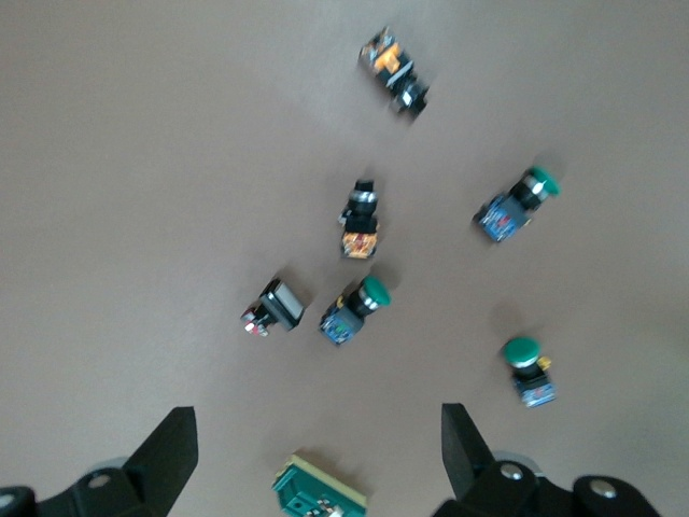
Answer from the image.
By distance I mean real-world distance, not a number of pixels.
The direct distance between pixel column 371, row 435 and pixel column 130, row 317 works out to 325 millimetres.
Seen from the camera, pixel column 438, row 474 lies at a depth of 544 millimetres.
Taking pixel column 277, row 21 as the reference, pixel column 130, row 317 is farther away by 95 millimetres.
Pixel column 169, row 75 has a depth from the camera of 399 millimetres.
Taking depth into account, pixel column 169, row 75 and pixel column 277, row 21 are 116 millimetres apart.
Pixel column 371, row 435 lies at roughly 525 millimetres from the camera.
